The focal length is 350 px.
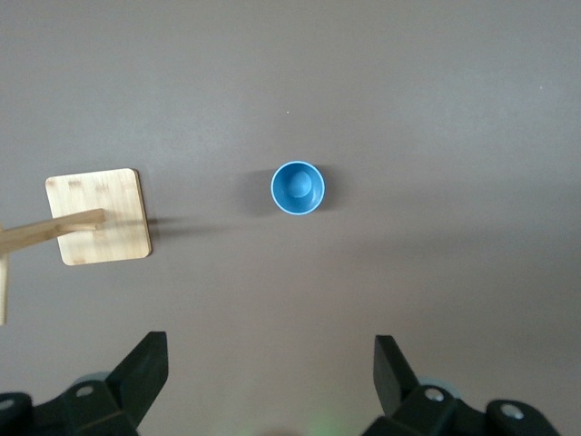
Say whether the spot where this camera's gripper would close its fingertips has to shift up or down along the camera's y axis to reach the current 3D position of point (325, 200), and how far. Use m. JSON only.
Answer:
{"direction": "up", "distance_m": 0.101}

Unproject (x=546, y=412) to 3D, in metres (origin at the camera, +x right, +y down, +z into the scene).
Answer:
(0.505, 0.381, 0.699)

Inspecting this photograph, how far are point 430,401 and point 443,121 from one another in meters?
0.593

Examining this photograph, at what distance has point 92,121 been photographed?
600 mm

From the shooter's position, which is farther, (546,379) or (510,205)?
(546,379)

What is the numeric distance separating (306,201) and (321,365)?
1.067ft

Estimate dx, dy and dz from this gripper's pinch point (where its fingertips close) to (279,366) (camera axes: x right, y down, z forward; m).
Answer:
(-0.017, 0.217, 0.514)

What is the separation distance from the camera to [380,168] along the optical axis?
2.025 feet

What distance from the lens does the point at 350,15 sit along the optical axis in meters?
0.575

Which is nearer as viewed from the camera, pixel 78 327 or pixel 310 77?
pixel 310 77

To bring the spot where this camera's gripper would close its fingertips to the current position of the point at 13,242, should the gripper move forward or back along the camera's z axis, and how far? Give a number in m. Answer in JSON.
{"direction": "forward", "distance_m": 0.240}

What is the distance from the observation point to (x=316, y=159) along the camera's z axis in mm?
614

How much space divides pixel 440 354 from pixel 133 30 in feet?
2.623

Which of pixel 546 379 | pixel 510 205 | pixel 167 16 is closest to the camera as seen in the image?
pixel 167 16

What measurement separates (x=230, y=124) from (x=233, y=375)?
47.1 cm

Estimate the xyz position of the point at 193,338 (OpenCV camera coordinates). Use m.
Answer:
(-0.189, 0.221, 0.667)

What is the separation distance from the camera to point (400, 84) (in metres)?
0.594

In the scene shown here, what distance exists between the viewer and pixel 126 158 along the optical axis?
24.05 inches

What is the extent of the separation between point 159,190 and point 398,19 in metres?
0.499

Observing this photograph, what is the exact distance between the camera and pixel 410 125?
1.986 feet

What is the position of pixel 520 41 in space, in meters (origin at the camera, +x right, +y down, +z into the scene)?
(0.380, -0.302, 0.584)

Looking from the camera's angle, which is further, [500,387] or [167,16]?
[500,387]

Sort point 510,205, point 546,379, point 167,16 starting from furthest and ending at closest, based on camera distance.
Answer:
point 546,379
point 510,205
point 167,16

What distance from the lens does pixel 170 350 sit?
67.1cm

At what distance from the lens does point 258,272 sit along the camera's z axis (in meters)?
0.647

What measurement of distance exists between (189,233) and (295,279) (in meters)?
0.210

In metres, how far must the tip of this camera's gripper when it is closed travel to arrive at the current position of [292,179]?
0.473
